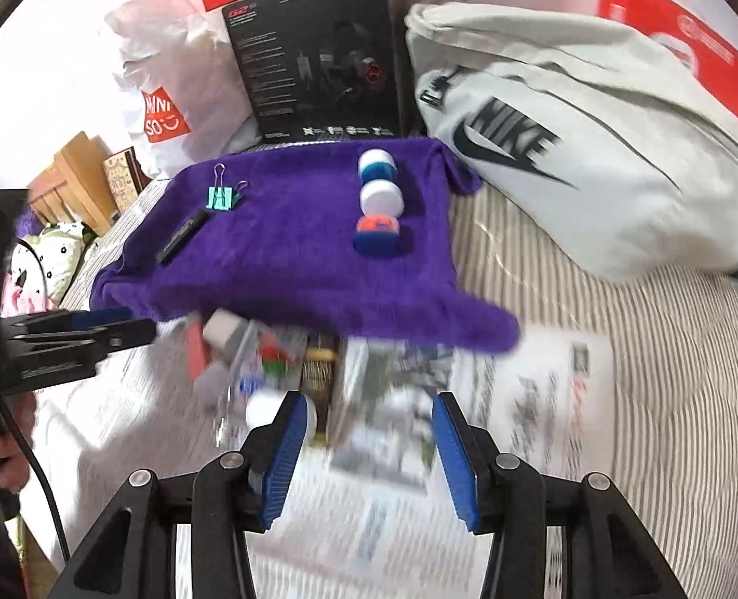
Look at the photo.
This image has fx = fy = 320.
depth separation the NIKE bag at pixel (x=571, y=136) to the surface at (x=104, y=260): 16.3 centimetres
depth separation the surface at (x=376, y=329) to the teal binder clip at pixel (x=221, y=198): 11.7 centimetres
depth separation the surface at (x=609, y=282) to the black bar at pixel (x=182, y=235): 8.3 centimetres
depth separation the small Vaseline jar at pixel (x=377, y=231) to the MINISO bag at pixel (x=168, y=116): 6.5 centimetres
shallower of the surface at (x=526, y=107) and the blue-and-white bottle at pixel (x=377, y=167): the surface at (x=526, y=107)
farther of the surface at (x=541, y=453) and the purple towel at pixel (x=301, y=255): the purple towel at pixel (x=301, y=255)
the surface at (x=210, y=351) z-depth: 22.4 centimetres
